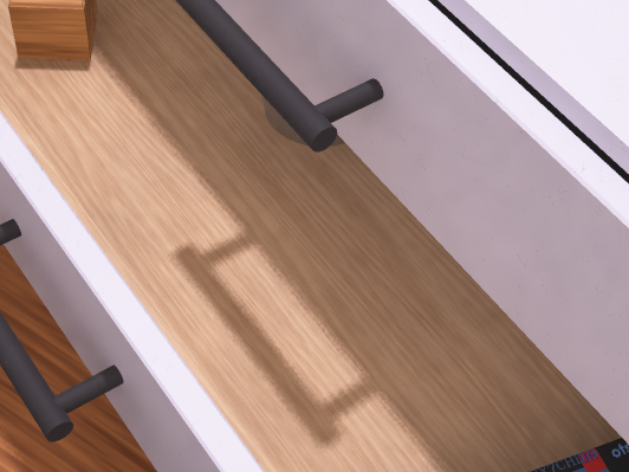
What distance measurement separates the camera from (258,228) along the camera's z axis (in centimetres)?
53.7

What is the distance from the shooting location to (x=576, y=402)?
19.30 inches

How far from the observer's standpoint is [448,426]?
1.572ft

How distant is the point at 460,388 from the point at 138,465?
0.18m

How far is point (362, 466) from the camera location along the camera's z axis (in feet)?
1.53

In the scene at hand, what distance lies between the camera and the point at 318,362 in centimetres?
49.5

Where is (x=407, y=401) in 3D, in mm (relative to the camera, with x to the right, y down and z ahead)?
(39, 70, 485)

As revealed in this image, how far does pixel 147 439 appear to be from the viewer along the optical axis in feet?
1.47

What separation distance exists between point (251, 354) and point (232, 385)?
1.7 cm

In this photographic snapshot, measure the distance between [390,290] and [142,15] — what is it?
216mm

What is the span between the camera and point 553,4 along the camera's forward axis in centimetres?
36.7

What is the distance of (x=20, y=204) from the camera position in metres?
0.45

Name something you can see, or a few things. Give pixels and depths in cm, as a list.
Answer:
- cube [53,8]: 56.9 cm

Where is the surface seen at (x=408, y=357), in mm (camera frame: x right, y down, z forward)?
(41, 53, 499)
